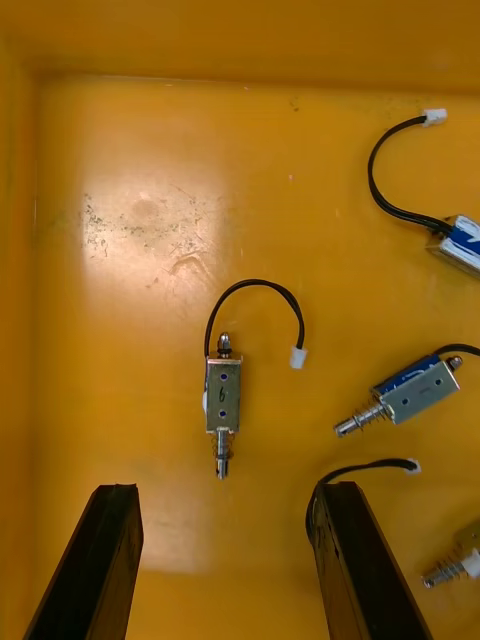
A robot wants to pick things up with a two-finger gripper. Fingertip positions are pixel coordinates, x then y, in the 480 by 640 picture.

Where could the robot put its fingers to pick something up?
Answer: [[180, 399], [265, 405]]

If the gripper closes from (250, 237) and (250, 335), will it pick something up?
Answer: Yes

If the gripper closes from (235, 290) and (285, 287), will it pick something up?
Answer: No

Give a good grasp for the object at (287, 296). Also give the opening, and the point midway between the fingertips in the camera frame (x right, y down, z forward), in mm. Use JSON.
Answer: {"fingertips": [[256, 323], [268, 253]], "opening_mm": 29, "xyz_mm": [13, -9, 164]}

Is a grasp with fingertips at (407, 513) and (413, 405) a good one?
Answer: No

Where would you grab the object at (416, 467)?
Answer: [[391, 493], [420, 431]]

